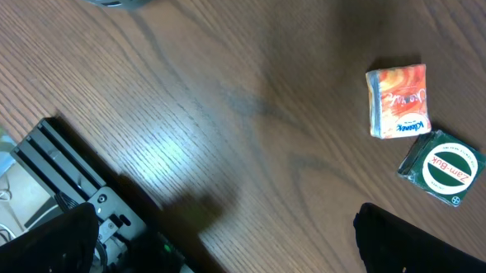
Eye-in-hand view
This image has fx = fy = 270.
required lateral move for the teal packet: right
tool tip to the teal packet along axis: 6.5 inches
